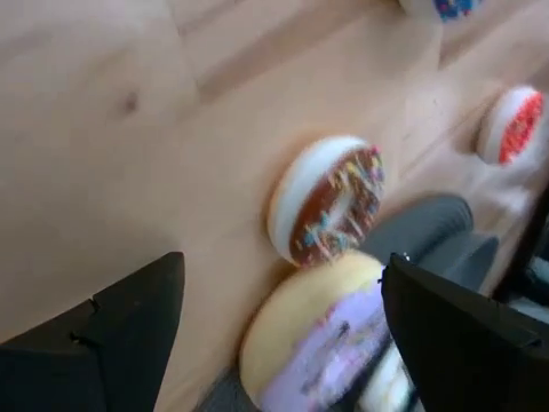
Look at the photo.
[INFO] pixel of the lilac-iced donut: (x=321, y=342)
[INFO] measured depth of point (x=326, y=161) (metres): 0.11
